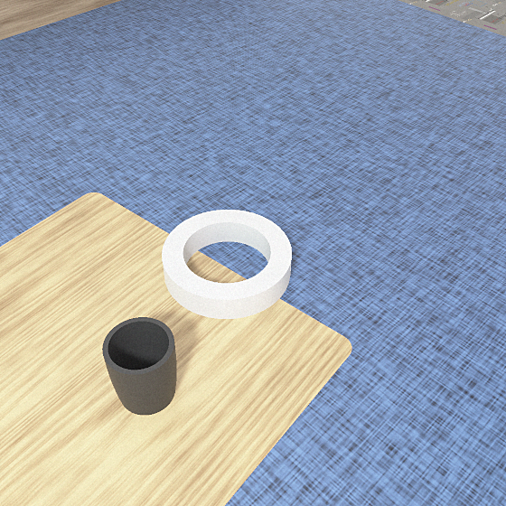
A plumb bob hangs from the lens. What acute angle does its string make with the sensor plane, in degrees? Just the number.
44
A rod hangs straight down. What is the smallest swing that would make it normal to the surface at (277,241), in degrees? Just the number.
0
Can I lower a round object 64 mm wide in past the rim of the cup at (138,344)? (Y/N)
N.
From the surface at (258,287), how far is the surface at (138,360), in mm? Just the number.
112
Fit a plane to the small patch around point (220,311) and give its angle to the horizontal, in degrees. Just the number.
90
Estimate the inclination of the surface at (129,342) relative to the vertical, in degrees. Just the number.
2
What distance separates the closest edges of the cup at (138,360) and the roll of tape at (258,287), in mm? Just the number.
57
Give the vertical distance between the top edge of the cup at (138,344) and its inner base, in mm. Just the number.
54
